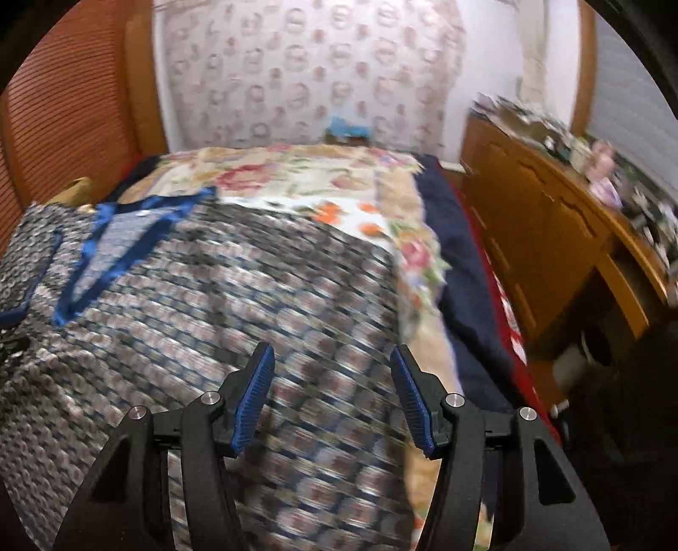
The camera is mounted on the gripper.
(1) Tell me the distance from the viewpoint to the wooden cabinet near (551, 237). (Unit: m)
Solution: 0.804 m
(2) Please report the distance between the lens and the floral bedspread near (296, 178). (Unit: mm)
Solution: 968 mm
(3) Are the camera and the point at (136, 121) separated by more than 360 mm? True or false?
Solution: true
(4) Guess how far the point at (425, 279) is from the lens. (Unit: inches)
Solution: 22.6 in
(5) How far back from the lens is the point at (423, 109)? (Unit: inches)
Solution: 59.3 in
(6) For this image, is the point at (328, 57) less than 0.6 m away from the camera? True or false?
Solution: false
